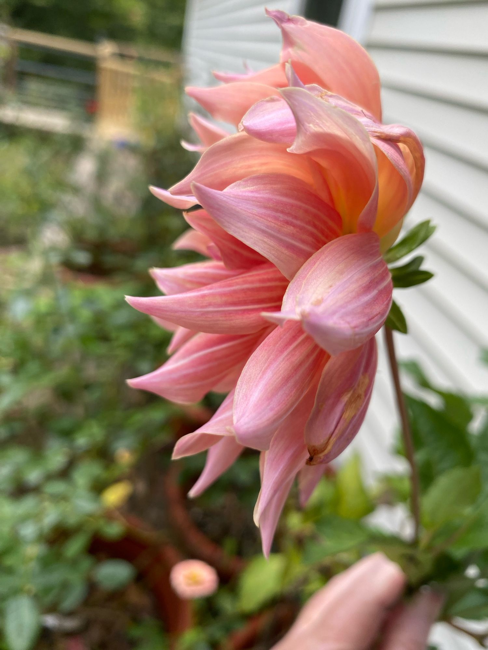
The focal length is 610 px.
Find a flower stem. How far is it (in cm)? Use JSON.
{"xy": [406, 432], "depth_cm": 22.3}
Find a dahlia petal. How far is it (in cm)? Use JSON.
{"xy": [221, 303], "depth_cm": 17.9}
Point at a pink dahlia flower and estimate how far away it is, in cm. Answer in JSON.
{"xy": [284, 260], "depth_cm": 17.1}
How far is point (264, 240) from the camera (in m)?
0.169
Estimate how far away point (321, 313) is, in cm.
15.5
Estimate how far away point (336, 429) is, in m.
0.171
